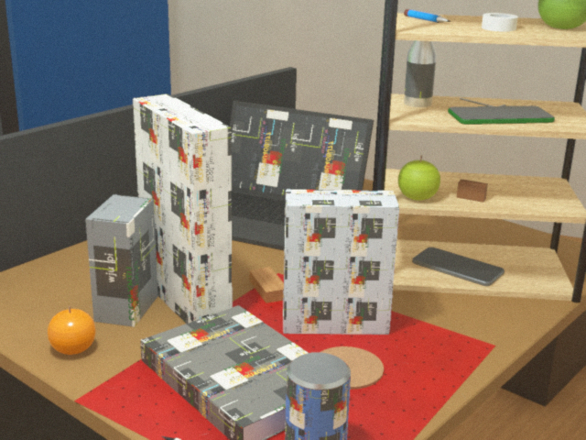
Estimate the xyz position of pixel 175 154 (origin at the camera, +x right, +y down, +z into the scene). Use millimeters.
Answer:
(-165, -92, 1162)

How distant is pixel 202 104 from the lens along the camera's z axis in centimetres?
170.9

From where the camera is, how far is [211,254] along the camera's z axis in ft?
3.895

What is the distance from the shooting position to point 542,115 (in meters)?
1.291

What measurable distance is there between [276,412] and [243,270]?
449 millimetres

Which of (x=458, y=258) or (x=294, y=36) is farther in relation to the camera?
(x=294, y=36)

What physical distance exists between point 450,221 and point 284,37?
7.632 ft

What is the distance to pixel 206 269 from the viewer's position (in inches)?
46.89

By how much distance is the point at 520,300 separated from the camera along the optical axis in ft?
4.423

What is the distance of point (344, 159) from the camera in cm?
164.7

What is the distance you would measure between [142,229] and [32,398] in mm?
547

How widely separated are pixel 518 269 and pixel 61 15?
6.580 ft

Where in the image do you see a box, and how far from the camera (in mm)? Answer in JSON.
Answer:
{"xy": [122, 259], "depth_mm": 1199}

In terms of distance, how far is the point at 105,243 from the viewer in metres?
1.194

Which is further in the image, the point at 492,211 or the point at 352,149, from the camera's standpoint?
the point at 352,149

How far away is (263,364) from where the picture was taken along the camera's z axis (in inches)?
43.15

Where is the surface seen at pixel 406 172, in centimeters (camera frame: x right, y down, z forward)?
(18.0, -7.5, 131.9)

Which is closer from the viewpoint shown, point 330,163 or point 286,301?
point 286,301
